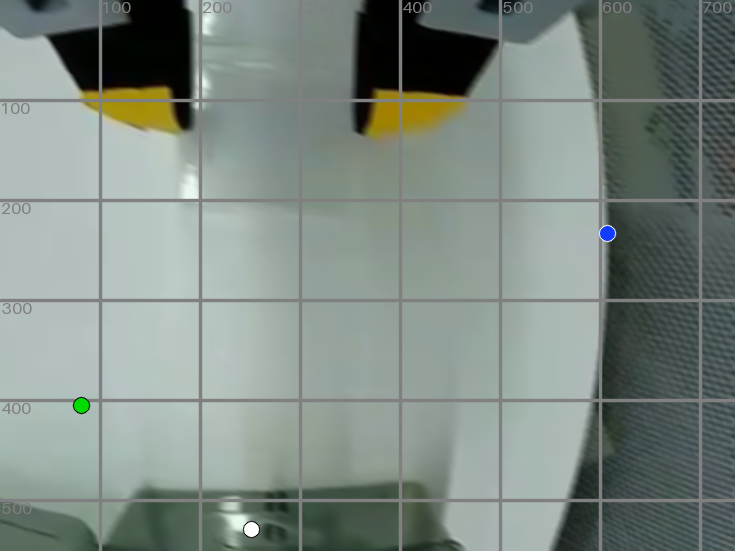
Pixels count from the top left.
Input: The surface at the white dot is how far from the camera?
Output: 11.0 cm
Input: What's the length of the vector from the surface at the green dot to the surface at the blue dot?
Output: 22.0 cm
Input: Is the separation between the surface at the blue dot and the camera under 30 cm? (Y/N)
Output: Y
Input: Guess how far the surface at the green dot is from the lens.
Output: 12.2 cm
